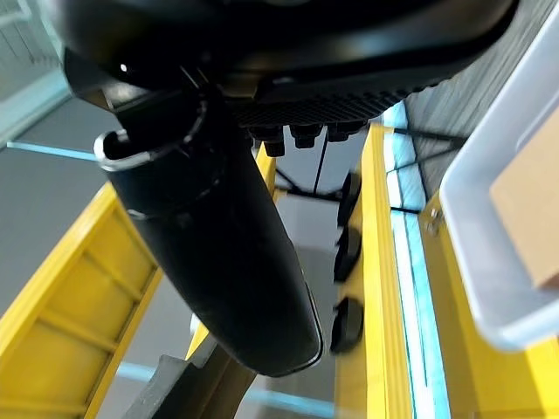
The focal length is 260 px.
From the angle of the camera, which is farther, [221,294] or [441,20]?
[221,294]

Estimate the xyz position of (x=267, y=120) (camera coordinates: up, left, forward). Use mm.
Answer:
(26, 3, 72)

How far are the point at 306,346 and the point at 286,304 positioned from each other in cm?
2.2

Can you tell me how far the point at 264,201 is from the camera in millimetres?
66

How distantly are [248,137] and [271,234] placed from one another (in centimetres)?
6.8

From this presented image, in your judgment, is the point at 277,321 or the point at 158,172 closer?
the point at 158,172

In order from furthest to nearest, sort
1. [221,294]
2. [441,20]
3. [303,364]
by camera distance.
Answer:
1. [303,364]
2. [221,294]
3. [441,20]

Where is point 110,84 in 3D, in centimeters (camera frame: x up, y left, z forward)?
(2.4, 3.0, 4.8)

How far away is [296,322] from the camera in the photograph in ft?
0.27

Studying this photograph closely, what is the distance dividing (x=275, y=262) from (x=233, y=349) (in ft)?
0.11

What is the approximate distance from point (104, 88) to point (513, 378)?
36.76 inches

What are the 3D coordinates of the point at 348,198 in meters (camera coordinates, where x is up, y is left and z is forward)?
(0.065, -0.269, 1.009)

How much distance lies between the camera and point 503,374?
0.66 meters

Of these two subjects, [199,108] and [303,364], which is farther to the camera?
[303,364]

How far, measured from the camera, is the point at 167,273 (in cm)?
6.6

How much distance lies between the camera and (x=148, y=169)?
5.0 cm

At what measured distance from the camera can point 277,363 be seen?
0.09 meters

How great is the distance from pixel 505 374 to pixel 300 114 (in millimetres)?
920

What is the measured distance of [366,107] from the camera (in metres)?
0.07

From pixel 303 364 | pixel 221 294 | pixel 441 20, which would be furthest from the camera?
pixel 303 364

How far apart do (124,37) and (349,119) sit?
0.183 ft

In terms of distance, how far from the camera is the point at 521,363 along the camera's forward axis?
0.61 meters

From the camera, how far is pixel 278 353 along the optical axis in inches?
3.36
